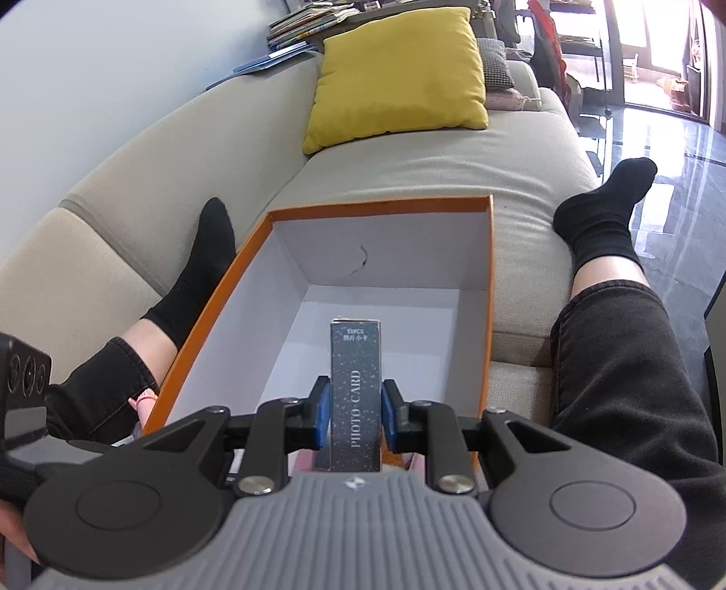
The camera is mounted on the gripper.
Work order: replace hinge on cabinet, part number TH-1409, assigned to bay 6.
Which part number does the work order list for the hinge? TH-1409
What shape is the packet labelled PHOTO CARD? A tall, narrow rectangular box
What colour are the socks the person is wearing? The socks are black.
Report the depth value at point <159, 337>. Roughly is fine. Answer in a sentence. Point <159, 337> sits about 0.40 metres away.
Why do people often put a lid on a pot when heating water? A lid traps heat and steam, so the water boils sooner.
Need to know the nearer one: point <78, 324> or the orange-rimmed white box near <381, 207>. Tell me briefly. Going with the orange-rimmed white box near <381, 207>.
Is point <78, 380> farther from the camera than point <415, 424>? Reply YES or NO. YES
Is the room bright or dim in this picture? The room is bright, with strong daylight coming in at the far end.
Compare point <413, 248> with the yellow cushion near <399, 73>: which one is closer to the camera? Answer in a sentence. The nearer one is point <413, 248>.
